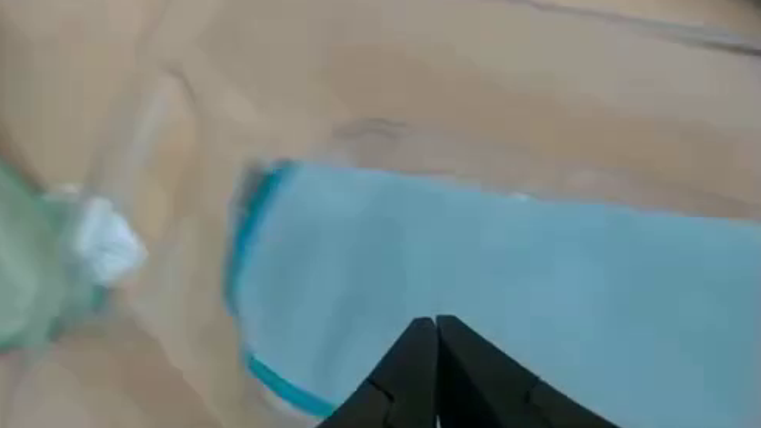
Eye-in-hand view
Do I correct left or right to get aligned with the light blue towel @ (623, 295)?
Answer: Right.
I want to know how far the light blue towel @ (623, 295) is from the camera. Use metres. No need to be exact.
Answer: 0.19 m.
